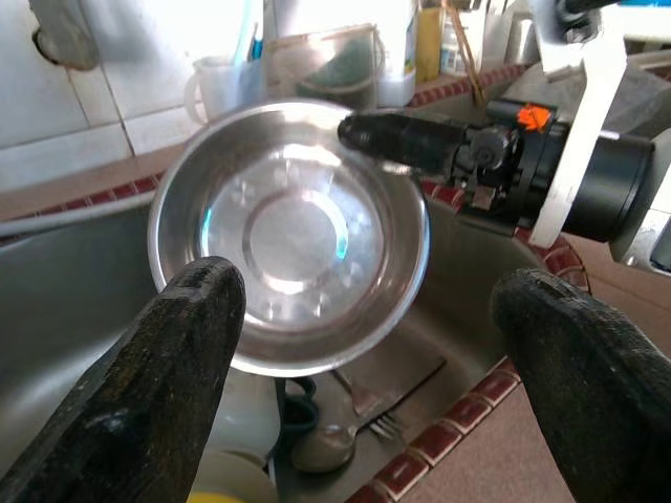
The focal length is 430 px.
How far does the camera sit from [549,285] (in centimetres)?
8.7

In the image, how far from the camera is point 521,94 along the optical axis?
591 mm

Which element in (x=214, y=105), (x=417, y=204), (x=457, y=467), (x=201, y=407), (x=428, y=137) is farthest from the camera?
(x=214, y=105)

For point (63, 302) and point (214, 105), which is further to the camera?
point (214, 105)

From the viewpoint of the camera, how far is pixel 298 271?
248 mm

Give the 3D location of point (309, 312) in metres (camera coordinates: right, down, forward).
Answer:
(-0.016, 0.036, 0.239)

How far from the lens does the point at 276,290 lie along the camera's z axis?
0.808ft

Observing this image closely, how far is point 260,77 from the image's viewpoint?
1.357ft

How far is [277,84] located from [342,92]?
0.214ft

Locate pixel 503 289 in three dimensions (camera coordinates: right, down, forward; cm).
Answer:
(3.9, 0.9, 9.8)

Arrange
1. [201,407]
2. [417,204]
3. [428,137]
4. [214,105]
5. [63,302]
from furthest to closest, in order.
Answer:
1. [214,105]
2. [63,302]
3. [417,204]
4. [428,137]
5. [201,407]

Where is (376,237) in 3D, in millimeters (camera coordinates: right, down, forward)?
(23, -7, 244)

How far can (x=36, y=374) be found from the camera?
0.357 metres

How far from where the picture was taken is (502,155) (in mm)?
169

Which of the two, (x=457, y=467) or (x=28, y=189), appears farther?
(x=28, y=189)

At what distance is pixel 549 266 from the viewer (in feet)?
0.860

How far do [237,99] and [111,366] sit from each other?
38.8 centimetres

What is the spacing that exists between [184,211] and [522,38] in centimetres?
63.8

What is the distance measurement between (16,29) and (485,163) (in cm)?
37.9

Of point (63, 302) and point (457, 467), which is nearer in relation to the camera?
point (457, 467)

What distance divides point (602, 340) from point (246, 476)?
0.231 metres

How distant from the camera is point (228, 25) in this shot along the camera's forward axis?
1.421ft

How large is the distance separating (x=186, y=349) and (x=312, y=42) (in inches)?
15.18
